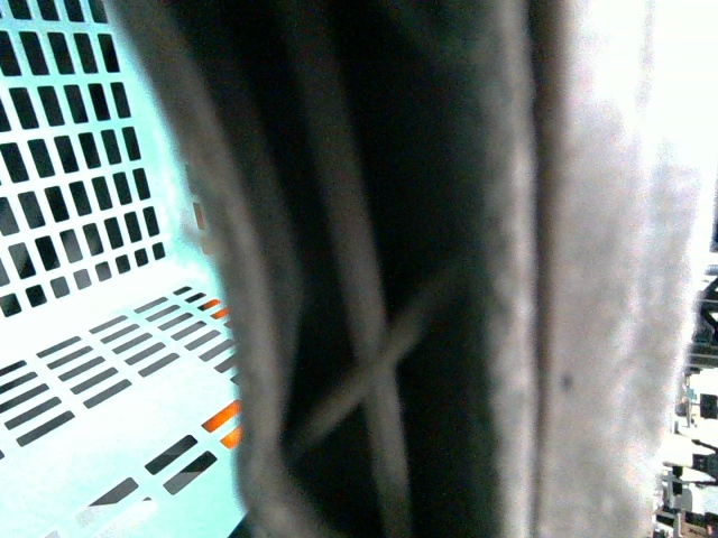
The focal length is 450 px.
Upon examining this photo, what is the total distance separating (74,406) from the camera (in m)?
0.237

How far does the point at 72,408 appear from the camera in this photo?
0.236m

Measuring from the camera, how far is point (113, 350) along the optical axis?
272 millimetres

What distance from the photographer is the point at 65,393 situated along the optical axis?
0.801ft

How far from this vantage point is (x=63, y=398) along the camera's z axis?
24.2cm
